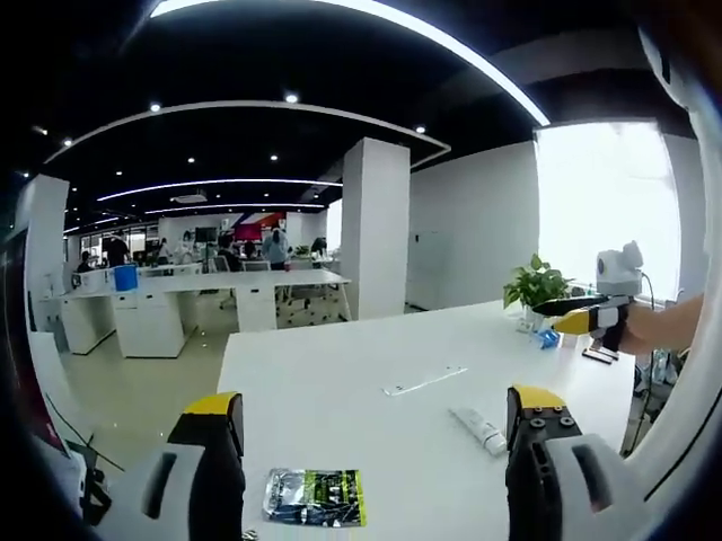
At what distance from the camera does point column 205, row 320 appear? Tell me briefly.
It's roughly 2.963 m from the lens.
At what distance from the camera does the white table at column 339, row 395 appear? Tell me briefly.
It's roughly 0.567 m from the lens.
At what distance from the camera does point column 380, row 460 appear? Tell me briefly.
It's roughly 0.353 m from the lens.
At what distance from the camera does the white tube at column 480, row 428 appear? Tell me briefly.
It's roughly 0.415 m from the lens.
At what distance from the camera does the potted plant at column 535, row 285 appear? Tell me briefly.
It's roughly 0.927 m from the lens.
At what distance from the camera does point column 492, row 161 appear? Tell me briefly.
It's roughly 2.472 m from the lens.
